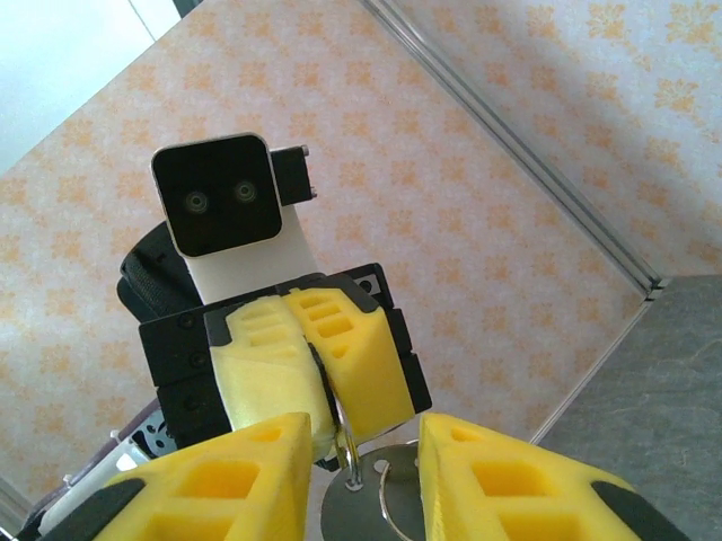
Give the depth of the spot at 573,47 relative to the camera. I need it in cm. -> 59.2 centimetres
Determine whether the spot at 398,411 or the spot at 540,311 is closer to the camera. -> the spot at 398,411
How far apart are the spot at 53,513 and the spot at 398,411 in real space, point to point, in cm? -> 38.8 centimetres
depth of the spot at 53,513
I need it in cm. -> 35.8 centimetres
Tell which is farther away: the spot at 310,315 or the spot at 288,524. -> the spot at 310,315
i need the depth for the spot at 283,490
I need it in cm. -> 6.7 centimetres
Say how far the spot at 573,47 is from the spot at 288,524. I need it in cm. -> 68.8 centimetres
